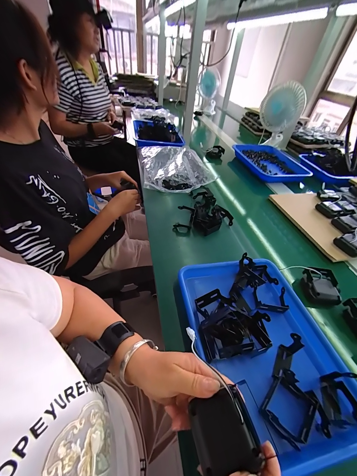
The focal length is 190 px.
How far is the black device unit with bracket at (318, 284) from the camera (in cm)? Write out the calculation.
Opposite edges: (300, 284), (338, 284)
Real size ≈ 9.2 cm
Size in the image = 338 − 300 = 38 px
Distance = focal length × real size / size in the image = 190 × 9.2 / 38 = 46.0 cm
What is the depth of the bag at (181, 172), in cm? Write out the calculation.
Opposite edges: (143, 177), (214, 177)
Real size ≈ 30.5 cm
Size in the image = 214 − 143 = 71 px
Distance = focal length × real size / size in the image = 190 × 30.5 / 71 = 81.6 cm
